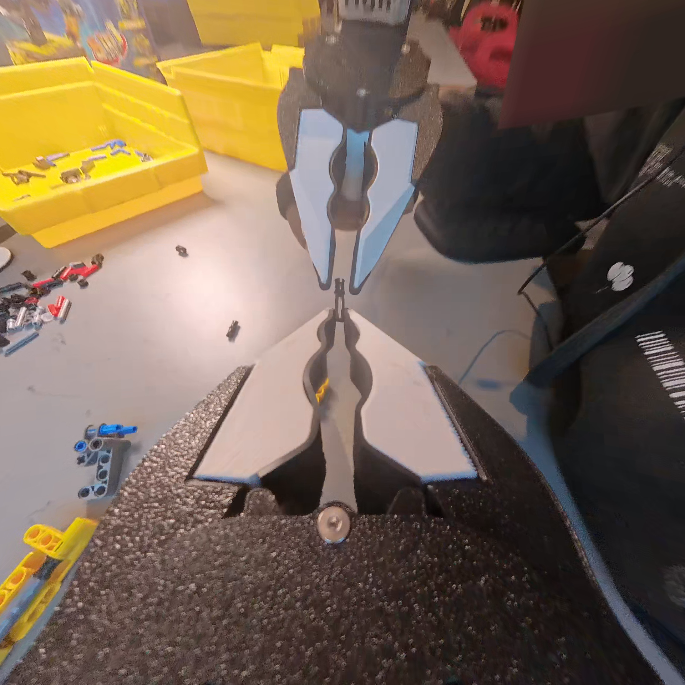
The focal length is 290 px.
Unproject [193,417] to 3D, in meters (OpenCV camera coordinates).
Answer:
(-0.040, 0.020, 0.078)

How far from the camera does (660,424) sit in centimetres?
12.7

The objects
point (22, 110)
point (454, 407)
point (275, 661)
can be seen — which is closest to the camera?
point (275, 661)

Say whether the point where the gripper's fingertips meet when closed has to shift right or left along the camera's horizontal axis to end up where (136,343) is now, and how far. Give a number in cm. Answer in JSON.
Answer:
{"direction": "left", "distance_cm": 16.7}

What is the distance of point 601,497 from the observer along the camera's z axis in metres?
0.149

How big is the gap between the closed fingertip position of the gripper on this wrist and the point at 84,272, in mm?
287

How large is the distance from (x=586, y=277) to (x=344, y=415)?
20.0cm

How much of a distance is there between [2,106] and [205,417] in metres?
0.608

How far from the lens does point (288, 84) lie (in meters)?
0.163

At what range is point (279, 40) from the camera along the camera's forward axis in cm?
72.7

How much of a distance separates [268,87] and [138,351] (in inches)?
13.09

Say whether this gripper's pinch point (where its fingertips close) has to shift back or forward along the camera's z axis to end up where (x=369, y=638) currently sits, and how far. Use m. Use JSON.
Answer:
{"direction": "back", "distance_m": 0.113}

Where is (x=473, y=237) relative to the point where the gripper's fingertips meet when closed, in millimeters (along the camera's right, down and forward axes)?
(133, -92, 141)

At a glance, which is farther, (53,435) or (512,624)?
(53,435)

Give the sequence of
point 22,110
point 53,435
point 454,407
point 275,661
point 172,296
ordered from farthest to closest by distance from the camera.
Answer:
point 22,110 → point 172,296 → point 53,435 → point 454,407 → point 275,661

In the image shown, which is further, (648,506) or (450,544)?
(648,506)

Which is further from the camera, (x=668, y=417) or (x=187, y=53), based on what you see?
(x=187, y=53)

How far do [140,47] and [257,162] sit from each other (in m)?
0.309

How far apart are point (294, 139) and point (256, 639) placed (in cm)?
18.9

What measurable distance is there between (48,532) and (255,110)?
0.456 metres

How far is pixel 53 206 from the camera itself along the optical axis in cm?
27.8

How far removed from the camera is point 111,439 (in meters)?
0.167

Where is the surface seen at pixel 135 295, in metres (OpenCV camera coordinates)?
(-0.192, -0.043, 0.266)

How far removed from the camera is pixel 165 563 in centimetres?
4.7

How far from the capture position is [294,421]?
7.7 cm

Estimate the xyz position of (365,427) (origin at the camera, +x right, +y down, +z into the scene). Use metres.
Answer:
(0.006, 0.022, 0.075)

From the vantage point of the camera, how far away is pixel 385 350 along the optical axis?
105 millimetres
